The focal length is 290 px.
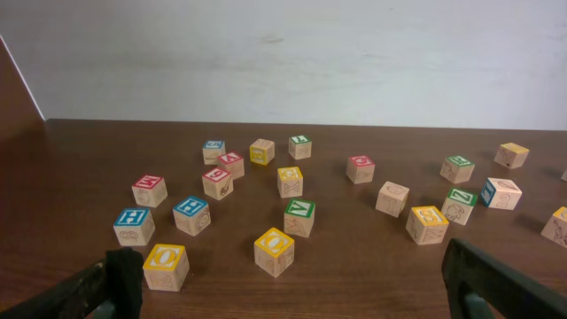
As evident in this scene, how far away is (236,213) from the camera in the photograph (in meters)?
0.379

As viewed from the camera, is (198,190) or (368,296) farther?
(198,190)

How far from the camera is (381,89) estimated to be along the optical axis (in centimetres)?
59.2

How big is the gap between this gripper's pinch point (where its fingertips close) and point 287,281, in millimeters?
210

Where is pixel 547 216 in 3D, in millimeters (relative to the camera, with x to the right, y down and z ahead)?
(348, 75, 376)

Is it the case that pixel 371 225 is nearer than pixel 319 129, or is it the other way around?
pixel 371 225

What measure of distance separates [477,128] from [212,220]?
23.24 inches

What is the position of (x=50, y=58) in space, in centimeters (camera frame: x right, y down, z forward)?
(-48.5, -21.2, 59.1)

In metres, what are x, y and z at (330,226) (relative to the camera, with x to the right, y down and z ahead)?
(0.059, 0.082, 0.357)

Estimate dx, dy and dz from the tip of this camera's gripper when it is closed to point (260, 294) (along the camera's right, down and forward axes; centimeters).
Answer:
(-2.1, 9.5, 17.8)

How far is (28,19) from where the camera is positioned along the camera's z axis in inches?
21.86

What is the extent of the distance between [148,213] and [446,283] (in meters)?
0.319

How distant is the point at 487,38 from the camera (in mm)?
536

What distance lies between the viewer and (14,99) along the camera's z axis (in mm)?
601

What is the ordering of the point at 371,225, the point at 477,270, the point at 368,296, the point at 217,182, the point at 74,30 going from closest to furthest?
1. the point at 477,270
2. the point at 368,296
3. the point at 371,225
4. the point at 217,182
5. the point at 74,30

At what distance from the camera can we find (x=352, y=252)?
1.054ft

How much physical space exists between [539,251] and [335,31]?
45.3cm

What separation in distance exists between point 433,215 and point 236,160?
27.6 centimetres

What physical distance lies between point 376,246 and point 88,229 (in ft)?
1.141

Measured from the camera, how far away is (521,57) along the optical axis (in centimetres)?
55.0

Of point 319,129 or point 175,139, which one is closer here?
point 175,139

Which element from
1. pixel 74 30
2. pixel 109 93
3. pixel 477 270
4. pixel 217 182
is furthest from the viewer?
pixel 109 93

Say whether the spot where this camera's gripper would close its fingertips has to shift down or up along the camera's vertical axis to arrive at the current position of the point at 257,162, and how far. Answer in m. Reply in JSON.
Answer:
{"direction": "up", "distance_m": 0.029}

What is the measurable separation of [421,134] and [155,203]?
0.517 m

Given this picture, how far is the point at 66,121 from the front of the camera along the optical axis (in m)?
0.649

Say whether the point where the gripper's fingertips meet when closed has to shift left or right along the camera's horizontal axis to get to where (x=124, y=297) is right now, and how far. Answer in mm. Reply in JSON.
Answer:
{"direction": "left", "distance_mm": 45}

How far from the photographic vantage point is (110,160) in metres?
0.497
